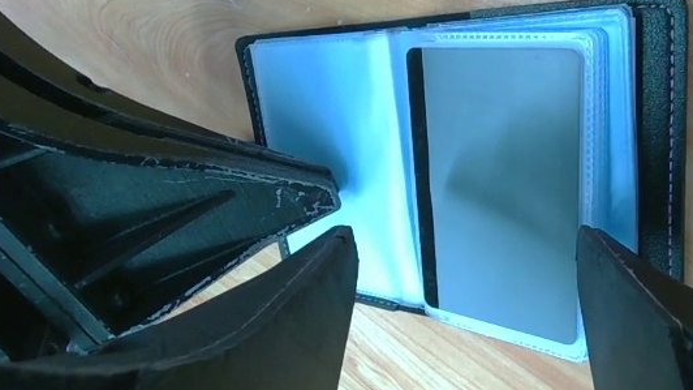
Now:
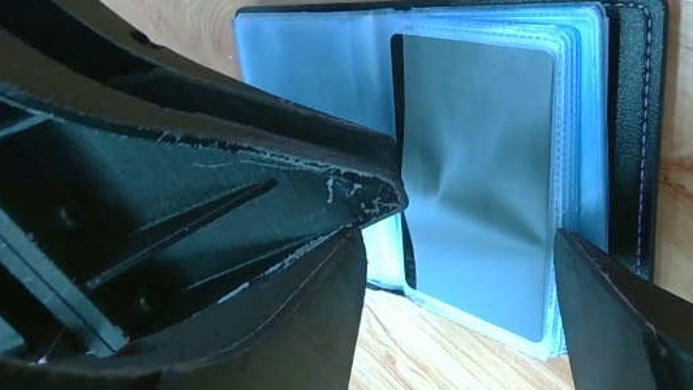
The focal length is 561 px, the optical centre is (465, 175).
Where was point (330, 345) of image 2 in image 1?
on the gripper
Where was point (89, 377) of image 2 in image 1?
on the gripper
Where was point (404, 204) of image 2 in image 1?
moved
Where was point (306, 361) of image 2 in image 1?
on the gripper
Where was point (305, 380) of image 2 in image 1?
on the gripper
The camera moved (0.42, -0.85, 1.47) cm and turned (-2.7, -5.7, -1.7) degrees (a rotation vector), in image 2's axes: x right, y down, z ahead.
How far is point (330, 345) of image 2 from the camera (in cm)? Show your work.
Match in image 1: it moves with the camera, so can't triangulate
Depth ~ 10.8 cm
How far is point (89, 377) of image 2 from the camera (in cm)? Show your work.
Match in image 1: it moves with the camera, so can't triangulate
Depth ~ 4.4 cm
